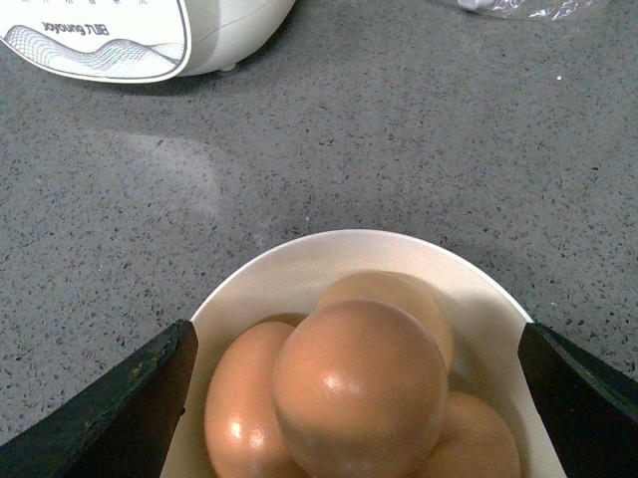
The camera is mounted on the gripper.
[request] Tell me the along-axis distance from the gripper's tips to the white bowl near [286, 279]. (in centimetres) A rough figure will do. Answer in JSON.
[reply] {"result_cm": 4}
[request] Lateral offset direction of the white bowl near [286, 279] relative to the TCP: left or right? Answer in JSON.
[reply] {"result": "left"}
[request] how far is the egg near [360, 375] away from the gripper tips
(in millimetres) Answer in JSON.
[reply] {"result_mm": 17}
